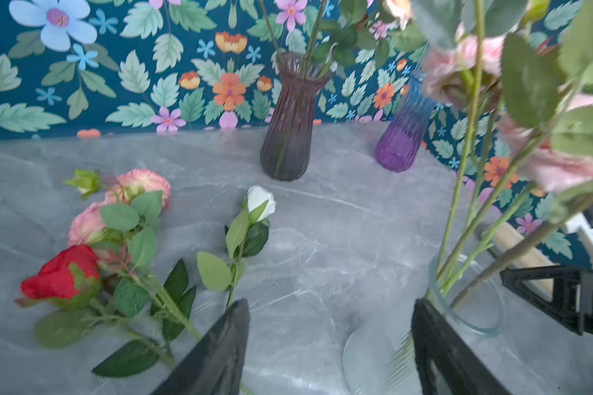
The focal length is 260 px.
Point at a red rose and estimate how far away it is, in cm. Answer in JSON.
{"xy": [55, 283], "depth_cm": 26.6}
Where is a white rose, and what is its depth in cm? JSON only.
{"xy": [260, 196], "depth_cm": 42.0}
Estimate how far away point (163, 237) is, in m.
0.375
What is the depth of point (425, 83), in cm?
24.1
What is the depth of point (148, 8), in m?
0.430
